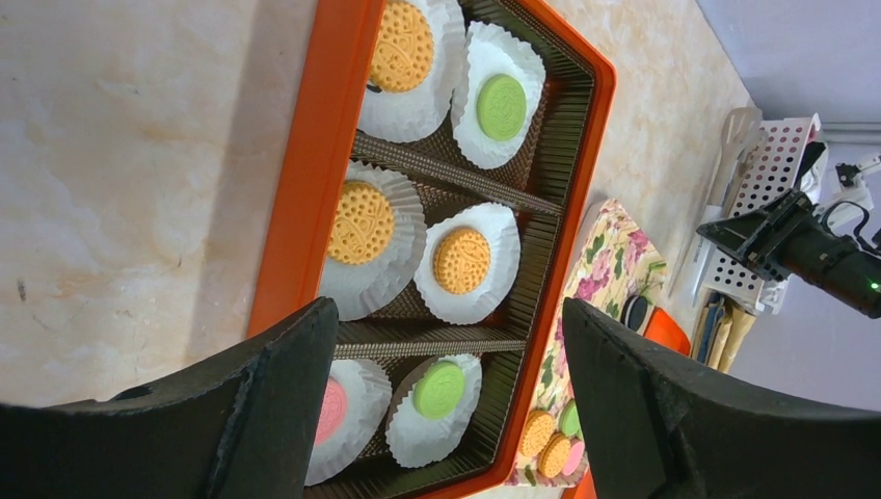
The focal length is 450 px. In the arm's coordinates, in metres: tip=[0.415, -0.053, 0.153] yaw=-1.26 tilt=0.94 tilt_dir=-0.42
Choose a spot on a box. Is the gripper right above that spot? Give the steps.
Box: at (313, 177)
Spot straight below the gripper: (285, 244)
Gap right in the image ~ -0.002 m
Gap up in the image ~ 0.040 m
Image right, in the arm's axes = (cos(yaw), sin(yaw)) = (cos(-1.26), sin(-1.26)) = (0.306, -0.952)
Image up, in the arm's axes = (-sin(yaw), cos(yaw)) = (0.952, 0.306)
Move = gap right * image right + gap up * image up = -0.002 * (0.306, -0.952) + 0.040 * (0.952, 0.306) = (0.037, 0.014) m
New position = tip + move = (0.415, -0.053) + (0.037, 0.014) = (0.452, -0.039) m
Length of the move = sqrt(0.037**2 + 0.014**2) = 0.040 m
Lined up (within 0.02 m)? 0.040 >= 0.02, so no
